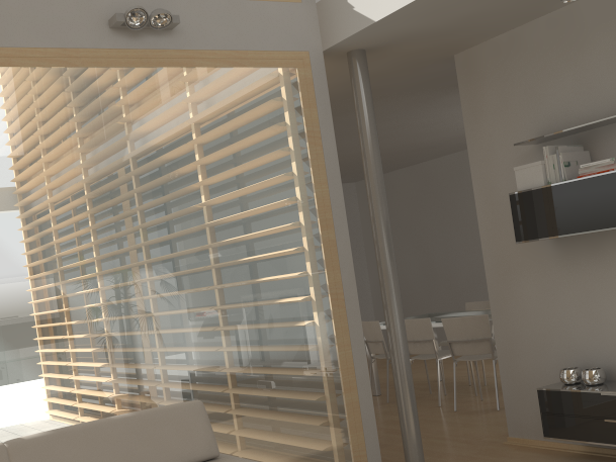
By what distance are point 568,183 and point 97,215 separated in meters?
2.60

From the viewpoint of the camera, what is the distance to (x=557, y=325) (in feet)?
18.4

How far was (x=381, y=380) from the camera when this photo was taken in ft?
34.3

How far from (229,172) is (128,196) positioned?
620 mm

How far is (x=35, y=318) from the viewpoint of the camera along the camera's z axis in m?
4.55

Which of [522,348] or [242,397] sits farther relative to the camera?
[522,348]

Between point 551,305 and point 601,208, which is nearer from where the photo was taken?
point 601,208

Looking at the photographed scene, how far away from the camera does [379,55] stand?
233 inches

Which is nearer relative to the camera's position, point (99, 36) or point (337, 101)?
point (99, 36)

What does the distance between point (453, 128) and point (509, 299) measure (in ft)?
13.6

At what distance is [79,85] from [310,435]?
2358mm

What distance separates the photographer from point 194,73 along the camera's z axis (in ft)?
16.9

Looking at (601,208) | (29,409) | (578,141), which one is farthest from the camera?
(578,141)

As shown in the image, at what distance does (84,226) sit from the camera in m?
4.73

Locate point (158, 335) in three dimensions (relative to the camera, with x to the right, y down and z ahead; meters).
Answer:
(-0.81, 0.56, 4.86)

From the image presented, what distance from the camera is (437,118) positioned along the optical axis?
351 inches

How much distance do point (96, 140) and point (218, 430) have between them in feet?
5.62

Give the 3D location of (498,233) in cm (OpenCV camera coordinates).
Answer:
(128, 1, 599)

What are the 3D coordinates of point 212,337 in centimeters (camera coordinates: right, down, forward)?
(-53, 60, 501)

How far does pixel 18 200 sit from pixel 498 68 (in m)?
3.12

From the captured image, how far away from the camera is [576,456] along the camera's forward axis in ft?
17.8

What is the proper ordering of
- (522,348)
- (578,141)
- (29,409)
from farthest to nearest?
(522,348), (578,141), (29,409)

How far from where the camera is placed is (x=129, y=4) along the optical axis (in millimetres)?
5005
